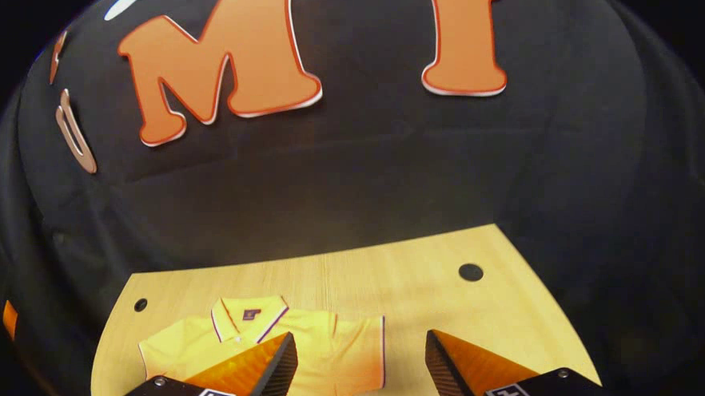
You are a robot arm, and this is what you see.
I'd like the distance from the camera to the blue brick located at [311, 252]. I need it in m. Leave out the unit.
No blue brick in this image

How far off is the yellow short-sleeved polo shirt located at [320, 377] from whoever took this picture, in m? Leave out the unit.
0.294

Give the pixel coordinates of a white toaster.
No white toaster visible

